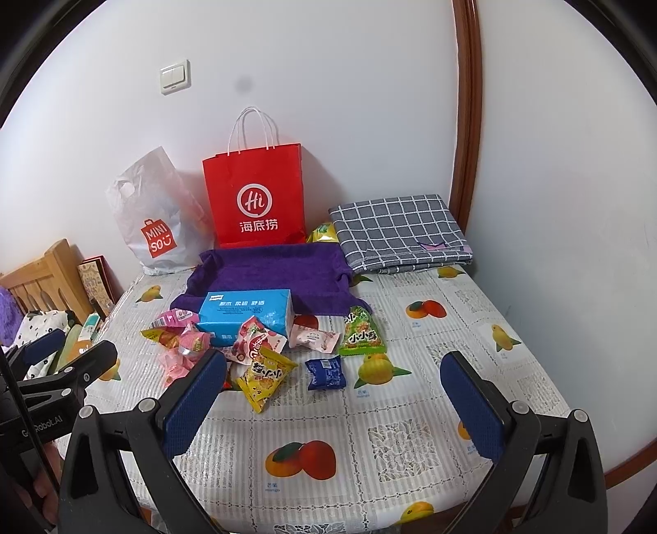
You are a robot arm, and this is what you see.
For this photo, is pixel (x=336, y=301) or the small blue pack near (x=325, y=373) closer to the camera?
The small blue pack near (x=325, y=373)

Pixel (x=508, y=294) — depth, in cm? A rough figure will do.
Approx. 56 cm

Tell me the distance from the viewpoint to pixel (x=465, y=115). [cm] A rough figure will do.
Approx. 53 cm

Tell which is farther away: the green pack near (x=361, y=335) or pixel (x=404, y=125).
Pixel (x=404, y=125)

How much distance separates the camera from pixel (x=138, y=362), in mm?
Approx. 340 mm

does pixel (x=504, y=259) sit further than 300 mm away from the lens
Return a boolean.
True

